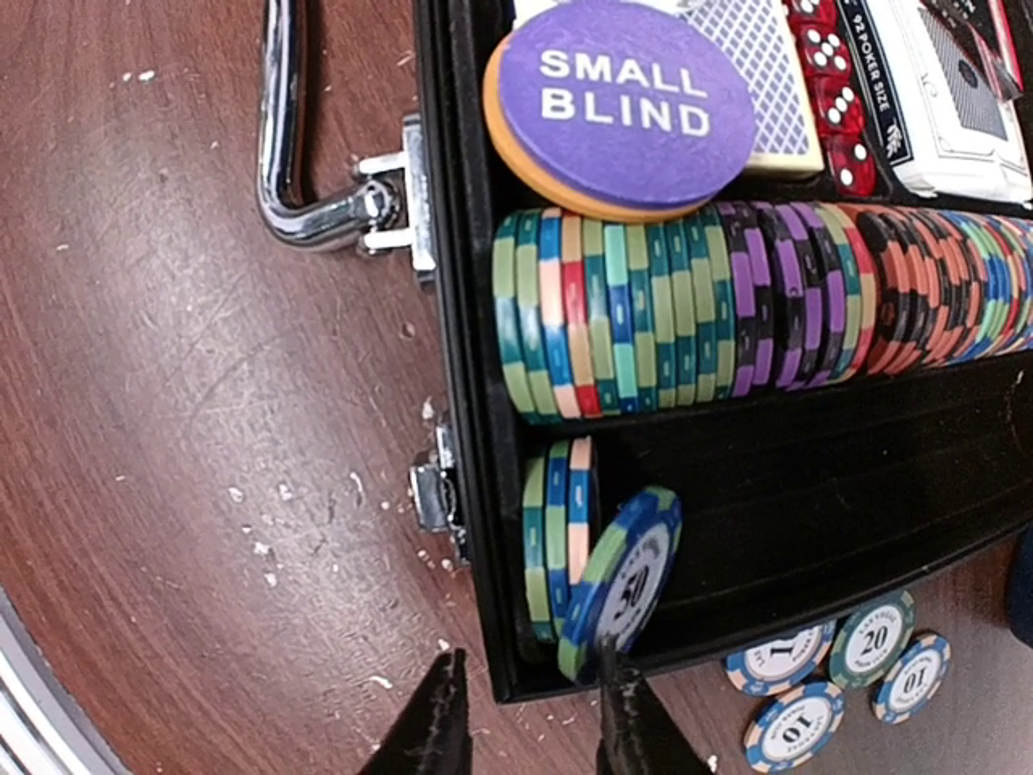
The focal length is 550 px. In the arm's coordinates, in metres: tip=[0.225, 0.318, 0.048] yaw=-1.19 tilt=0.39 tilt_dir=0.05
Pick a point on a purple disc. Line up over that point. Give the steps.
Purple disc: pixel (622, 100)
Spot straight below the gripper: (529, 661)
Offset right in the image ≈ 0.016 m
Offset up in the image ≈ 0.102 m
Image right, in the arm's axes = (cos(yaw), sin(yaw)) = (cos(-1.19), sin(-1.19)) = (0.372, -0.928)
Image up, in the arm's axes = (-sin(yaw), cos(yaw)) = (0.928, 0.372)
Move = offset right × image right + offset up × image up = 0.016 × (0.372, -0.928) + 0.102 × (0.928, 0.372) = (0.101, 0.023) m
Goal = tip + move = (0.225, 0.318) + (0.101, 0.023) = (0.326, 0.341) m
Length of the move = √(0.101² + 0.023²) = 0.104 m
Lined up before moving (within 0.02 m)? 0.104 ≥ 0.02, so no
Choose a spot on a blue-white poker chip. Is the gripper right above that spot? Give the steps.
Blue-white poker chip: pixel (630, 565)
Spot straight below the gripper: (529, 661)
Offset right in the image ≈ 0.017 m
Offset up in the image ≈ 0.023 m
Image right, in the arm's axes = (cos(yaw), sin(yaw)) = (cos(-1.19), sin(-1.19)) = (0.372, -0.928)
Image up, in the arm's axes = (-sin(yaw), cos(yaw)) = (0.928, 0.372)
Move = offset right × image right + offset up × image up = 0.017 × (0.372, -0.928) + 0.023 × (0.928, 0.372) = (0.028, -0.007) m
Goal = tip + move = (0.225, 0.318) + (0.028, -0.007) = (0.253, 0.311) m
Length of the move = √(0.028² + (-0.007)²) = 0.029 m
Lined up (within 0.02 m)? 0.029 ≥ 0.02, so no
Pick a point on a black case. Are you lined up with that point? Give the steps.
Black case: pixel (830, 496)
Spot straight below the gripper: (529, 661)
Offset right in the image ≈ 0.086 m
Offset up in the image ≈ 0.021 m
Image right, in the arm's axes = (cos(yaw), sin(yaw)) = (cos(-1.19), sin(-1.19)) = (0.372, -0.928)
Image up, in the arm's axes = (-sin(yaw), cos(yaw)) = (0.928, 0.372)
Move = offset right × image right + offset up × image up = 0.086 × (0.372, -0.928) + 0.021 × (0.928, 0.372) = (0.051, -0.072) m
Goal = tip + move = (0.225, 0.318) + (0.051, -0.072) = (0.276, 0.246) m
Length of the move = √(0.051² + (-0.072)²) = 0.088 m
Lined up (within 0.02 m)? 0.088 ≥ 0.02, so no
